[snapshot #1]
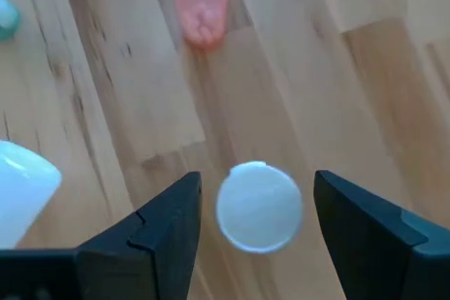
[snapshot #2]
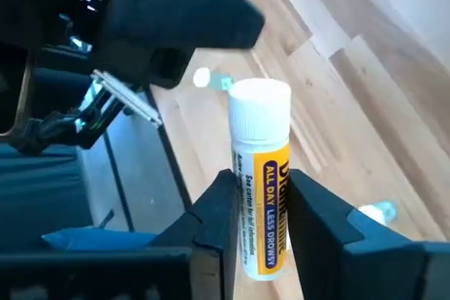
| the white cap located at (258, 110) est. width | 0.7 inches |
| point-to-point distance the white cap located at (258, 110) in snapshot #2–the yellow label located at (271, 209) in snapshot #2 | 1.3 inches |
